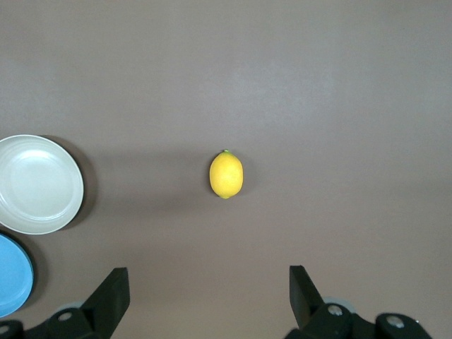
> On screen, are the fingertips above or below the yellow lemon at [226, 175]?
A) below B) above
A
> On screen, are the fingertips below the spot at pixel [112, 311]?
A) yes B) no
B
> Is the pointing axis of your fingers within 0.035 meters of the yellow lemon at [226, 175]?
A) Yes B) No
A
